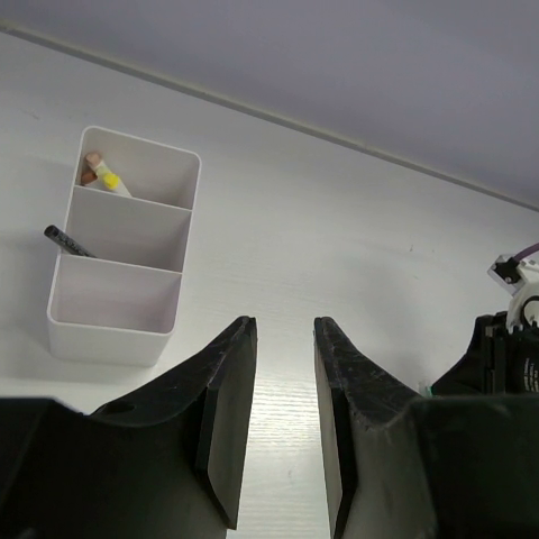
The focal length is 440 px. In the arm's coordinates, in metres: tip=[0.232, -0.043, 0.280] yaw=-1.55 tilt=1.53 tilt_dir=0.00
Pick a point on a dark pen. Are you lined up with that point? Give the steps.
Dark pen: pixel (67, 238)
Spot straight below the gripper: (155, 482)
Offset right in the picture ≈ -0.108 m
Offset up in the picture ≈ 0.149 m
Picture right, in the arm's axes = (cos(yaw), sin(yaw)) = (cos(-1.55), sin(-1.55)) = (0.021, -1.000)
Picture up, in the arm's axes = (-sin(yaw), cos(yaw)) = (1.000, 0.021)
Move = offset right × picture right + offset up × picture up = -0.108 × (0.021, -1.000) + 0.149 × (1.000, 0.021) = (0.147, 0.111) m
Target = tip + move = (0.232, -0.043) + (0.147, 0.111) = (0.379, 0.068) m
Length of the move = √(0.147² + 0.111²) = 0.184 m
Lined up (within 0.02 m)? 0.184 ≥ 0.02, so no
